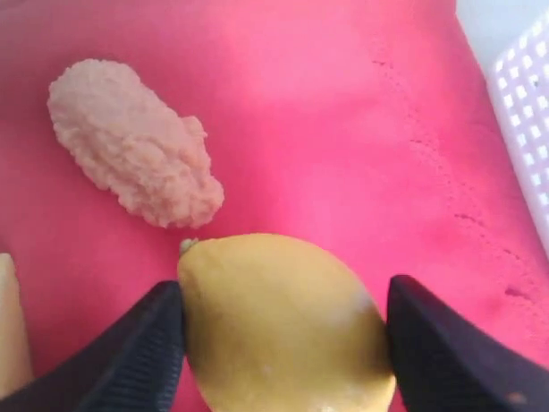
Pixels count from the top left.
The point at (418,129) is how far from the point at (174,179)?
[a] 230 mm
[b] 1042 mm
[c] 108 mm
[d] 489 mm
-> c
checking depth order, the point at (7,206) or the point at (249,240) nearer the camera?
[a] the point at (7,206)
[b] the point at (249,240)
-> b
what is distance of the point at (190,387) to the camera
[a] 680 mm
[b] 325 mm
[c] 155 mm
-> c
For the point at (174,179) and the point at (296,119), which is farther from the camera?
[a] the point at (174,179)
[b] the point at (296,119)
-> b
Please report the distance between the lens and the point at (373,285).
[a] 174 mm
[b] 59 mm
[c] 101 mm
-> a
